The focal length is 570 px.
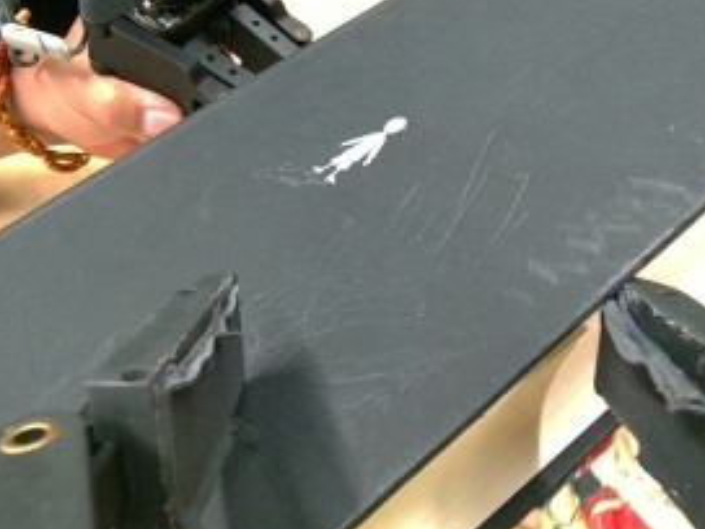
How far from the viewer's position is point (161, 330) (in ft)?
0.256

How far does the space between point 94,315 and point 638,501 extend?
0.438 feet

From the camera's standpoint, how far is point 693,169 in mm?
109

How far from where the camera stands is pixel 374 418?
0.302 feet

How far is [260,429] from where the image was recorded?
97 mm

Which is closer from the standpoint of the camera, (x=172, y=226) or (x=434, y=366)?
(x=434, y=366)

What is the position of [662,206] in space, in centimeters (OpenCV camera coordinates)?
(5.8, -1.1, 10.4)

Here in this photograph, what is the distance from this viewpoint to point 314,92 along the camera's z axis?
19.1 cm

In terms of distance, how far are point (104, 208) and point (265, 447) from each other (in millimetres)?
119

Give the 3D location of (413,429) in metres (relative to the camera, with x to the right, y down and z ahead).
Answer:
(0.010, 0.026, 0.089)

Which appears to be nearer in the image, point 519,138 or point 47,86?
point 519,138

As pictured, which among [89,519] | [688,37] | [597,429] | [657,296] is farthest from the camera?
[688,37]

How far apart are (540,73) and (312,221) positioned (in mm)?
81

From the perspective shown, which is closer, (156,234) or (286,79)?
(156,234)

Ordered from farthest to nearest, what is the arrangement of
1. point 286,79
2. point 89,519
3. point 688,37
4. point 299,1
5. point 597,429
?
point 299,1 > point 286,79 > point 688,37 > point 597,429 > point 89,519

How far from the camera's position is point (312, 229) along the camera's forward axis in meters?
0.142

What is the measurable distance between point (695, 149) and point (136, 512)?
0.120 m

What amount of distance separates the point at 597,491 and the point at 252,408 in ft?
0.253

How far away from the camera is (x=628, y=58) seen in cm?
15.4

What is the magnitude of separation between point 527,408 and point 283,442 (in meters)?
0.070

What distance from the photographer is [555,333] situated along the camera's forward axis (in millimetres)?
92

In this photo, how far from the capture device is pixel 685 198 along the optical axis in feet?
0.339

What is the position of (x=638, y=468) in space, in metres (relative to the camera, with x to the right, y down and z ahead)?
(0.063, 0.045, 0.120)
